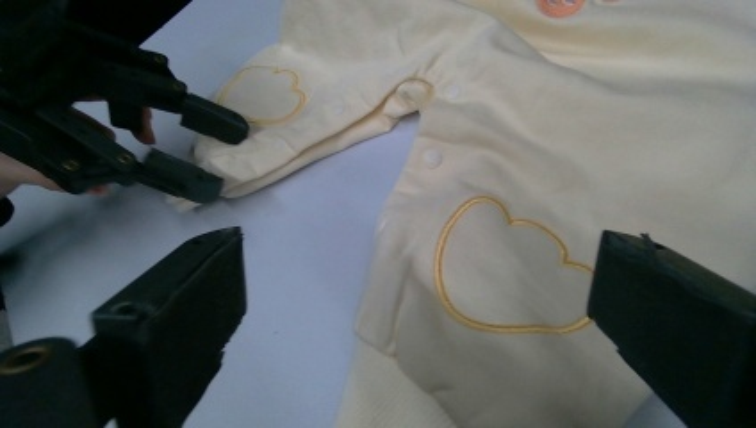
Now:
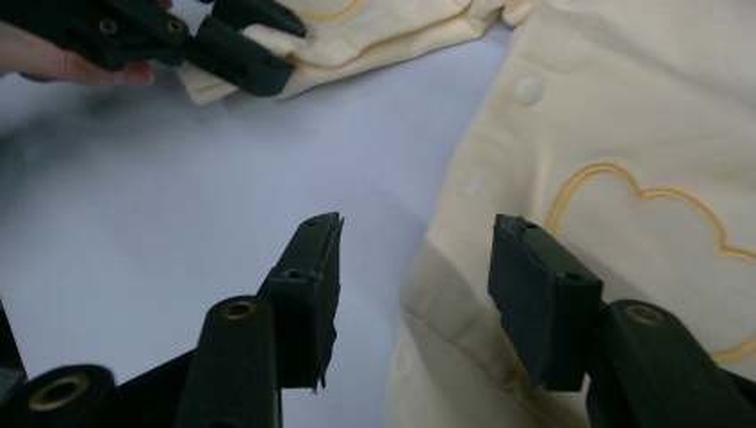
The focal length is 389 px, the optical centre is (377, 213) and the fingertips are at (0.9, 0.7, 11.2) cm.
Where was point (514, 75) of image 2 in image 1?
[420, 149]
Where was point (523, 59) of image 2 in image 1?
[426, 137]
